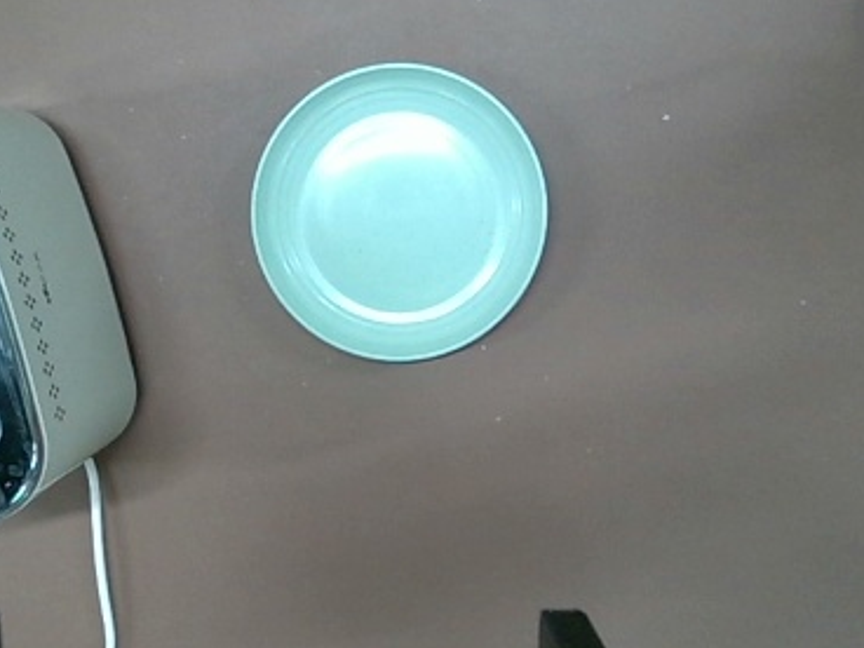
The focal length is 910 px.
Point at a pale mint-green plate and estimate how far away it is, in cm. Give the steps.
Position in the image: (400, 198)
Edges: (399, 64), (399, 360)
Apparent size = 360 - 64 = 296 px
Actual size ≈ 19.9 cm
Depth = focal length × actual size / apparent size = 910 × 19.9 / 296 = 61.2 cm
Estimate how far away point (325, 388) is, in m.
0.651
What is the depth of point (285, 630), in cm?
67.4
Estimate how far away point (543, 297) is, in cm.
62.7
